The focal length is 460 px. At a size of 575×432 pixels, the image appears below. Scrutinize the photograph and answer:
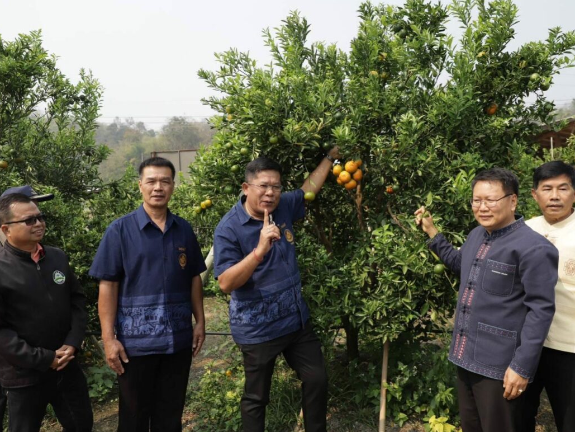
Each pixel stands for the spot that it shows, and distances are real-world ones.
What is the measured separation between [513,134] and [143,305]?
104 inches

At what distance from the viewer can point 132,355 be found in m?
2.66

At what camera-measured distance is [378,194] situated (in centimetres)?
329

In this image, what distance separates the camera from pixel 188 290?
9.45ft

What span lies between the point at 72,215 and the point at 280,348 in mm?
2519

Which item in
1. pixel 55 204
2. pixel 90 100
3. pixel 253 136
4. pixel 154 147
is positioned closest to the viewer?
pixel 253 136

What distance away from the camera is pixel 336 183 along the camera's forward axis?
3486 millimetres

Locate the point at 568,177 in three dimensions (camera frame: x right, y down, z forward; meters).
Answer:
(1.51, -0.21, 2.42)

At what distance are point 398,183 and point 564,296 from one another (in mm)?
1174

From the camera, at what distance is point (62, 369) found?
2804mm

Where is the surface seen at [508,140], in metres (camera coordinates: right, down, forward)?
(1.54, -0.53, 3.14)

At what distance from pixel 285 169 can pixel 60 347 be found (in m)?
1.79

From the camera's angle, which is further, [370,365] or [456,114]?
[370,365]

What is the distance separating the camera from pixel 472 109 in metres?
2.96

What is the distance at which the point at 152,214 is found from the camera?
278 centimetres

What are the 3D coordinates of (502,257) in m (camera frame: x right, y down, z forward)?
(1.08, 0.21, 2.27)

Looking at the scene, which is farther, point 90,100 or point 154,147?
point 154,147

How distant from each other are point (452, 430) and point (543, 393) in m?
1.41

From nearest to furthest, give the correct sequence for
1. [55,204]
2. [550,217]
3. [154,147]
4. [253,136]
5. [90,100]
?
[550,217]
[253,136]
[55,204]
[90,100]
[154,147]

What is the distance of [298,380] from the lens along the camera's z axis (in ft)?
13.1

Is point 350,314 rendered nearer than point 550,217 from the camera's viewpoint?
No

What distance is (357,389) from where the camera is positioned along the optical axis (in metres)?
3.61

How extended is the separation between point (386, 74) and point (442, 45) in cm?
42
